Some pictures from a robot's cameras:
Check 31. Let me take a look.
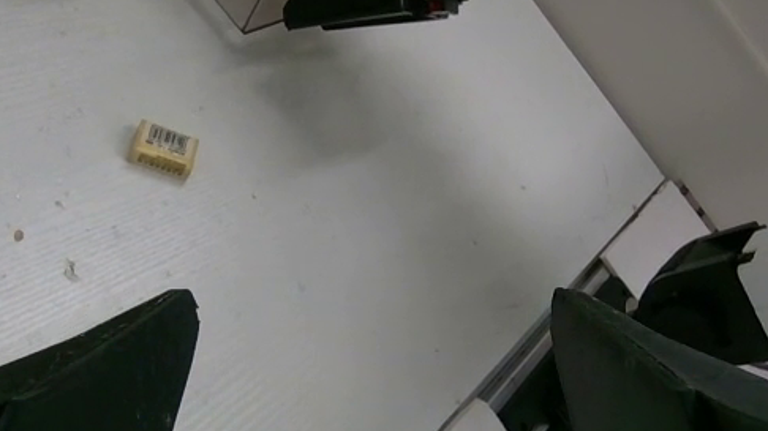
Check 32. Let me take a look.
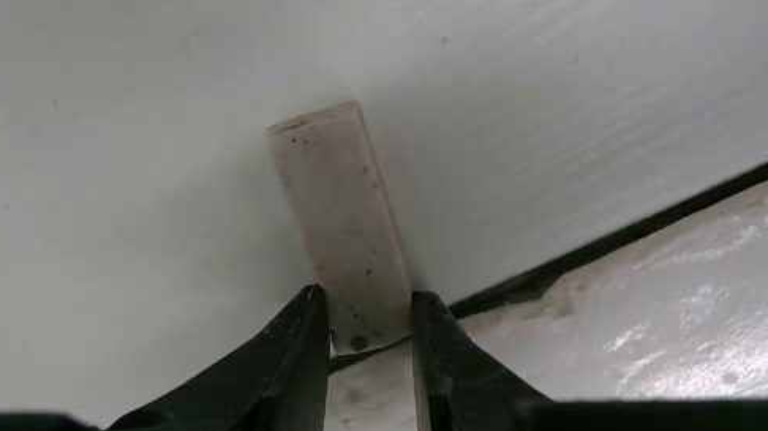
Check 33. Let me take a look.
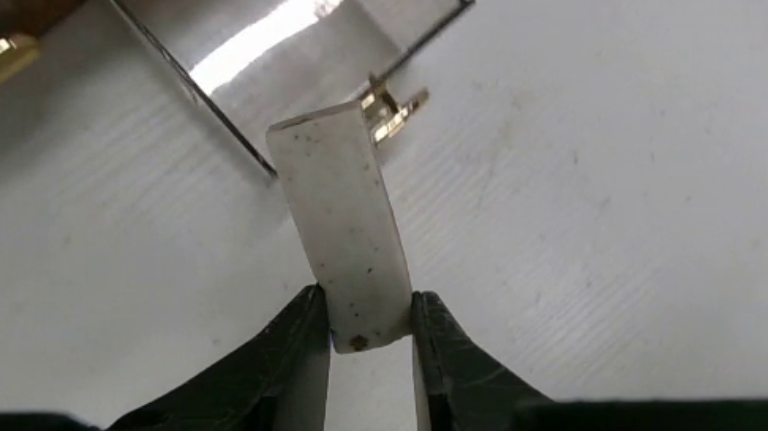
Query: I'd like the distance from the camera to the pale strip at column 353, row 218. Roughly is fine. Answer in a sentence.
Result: The camera's distance to the pale strip at column 353, row 218 comes out to 13 cm.
